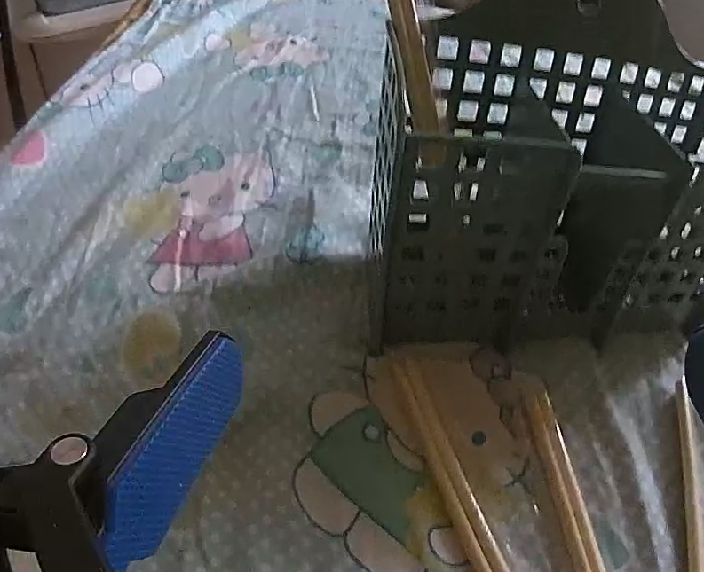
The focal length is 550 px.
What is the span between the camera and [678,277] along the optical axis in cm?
21.8

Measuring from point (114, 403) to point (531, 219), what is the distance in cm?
17.6

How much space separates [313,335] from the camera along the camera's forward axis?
9.24 inches

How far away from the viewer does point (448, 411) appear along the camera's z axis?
215 mm

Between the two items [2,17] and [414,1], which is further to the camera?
[2,17]

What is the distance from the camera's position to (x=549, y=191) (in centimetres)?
17.9

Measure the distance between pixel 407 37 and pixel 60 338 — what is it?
0.644 feet

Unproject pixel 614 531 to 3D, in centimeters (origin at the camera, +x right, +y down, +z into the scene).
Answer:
(9.2, 9.8, 17.6)

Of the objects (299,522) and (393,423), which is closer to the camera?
(299,522)

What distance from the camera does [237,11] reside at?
1.588 ft

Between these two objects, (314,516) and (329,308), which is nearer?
(314,516)

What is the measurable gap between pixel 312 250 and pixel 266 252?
2.2cm

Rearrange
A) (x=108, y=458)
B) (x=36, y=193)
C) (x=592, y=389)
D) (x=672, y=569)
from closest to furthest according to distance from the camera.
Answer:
1. (x=108, y=458)
2. (x=672, y=569)
3. (x=592, y=389)
4. (x=36, y=193)

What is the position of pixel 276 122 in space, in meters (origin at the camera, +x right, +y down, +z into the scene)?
(-0.053, -0.107, 0.354)

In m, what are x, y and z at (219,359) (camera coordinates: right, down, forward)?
(-0.028, 0.016, 0.112)

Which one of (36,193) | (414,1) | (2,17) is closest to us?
(414,1)

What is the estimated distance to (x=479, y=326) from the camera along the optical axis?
0.233 m

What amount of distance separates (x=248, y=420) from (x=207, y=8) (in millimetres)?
431

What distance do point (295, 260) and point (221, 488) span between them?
0.119m

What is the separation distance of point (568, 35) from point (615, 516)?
0.202 metres

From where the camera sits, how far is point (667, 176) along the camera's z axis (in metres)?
0.175

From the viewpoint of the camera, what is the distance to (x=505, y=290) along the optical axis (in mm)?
217

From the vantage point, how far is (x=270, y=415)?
0.679 ft
